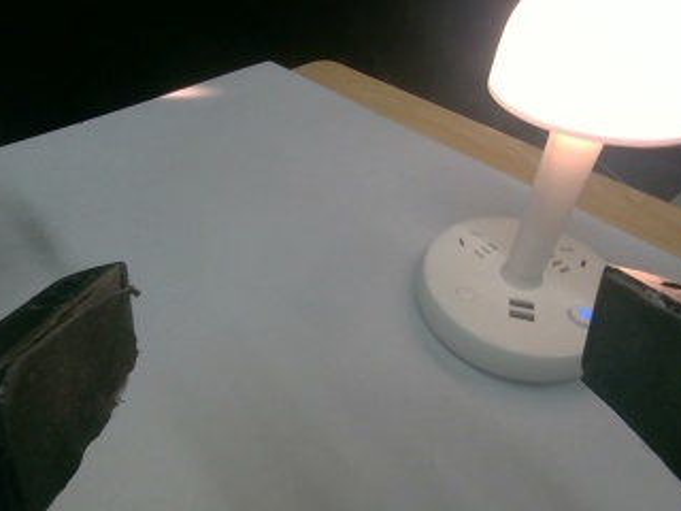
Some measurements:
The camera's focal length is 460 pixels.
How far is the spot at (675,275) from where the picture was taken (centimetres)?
33.0 centimetres.

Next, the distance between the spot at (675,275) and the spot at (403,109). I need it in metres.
0.322 metres.

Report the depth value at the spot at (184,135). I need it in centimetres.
45.4 centimetres.

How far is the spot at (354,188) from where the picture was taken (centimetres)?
39.6 centimetres.

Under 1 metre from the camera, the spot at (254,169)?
Yes.

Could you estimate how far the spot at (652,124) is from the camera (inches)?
6.9 inches.

